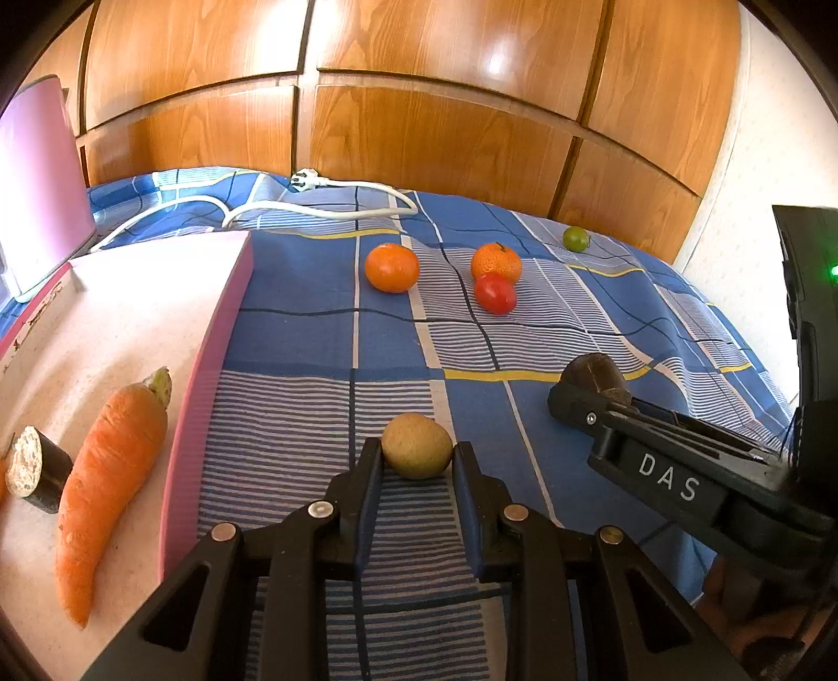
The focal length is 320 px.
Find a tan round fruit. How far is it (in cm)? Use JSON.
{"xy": [417, 445], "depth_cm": 11.0}
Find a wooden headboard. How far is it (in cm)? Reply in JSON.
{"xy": [580, 112], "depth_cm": 31.8}
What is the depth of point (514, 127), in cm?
34.0
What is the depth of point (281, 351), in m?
0.16
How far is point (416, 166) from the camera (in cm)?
37.2
